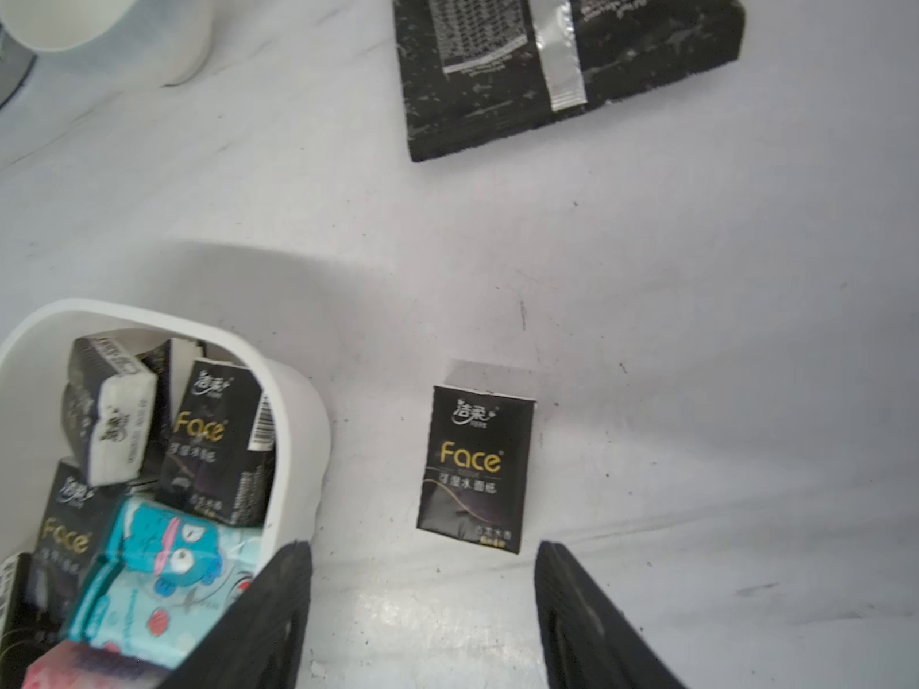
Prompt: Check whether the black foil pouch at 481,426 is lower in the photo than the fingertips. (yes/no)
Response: No.

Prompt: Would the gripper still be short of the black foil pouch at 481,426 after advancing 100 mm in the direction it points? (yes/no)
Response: No.

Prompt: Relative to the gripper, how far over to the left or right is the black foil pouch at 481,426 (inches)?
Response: Right by 0.9 in.

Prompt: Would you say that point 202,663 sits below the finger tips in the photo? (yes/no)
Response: Yes.

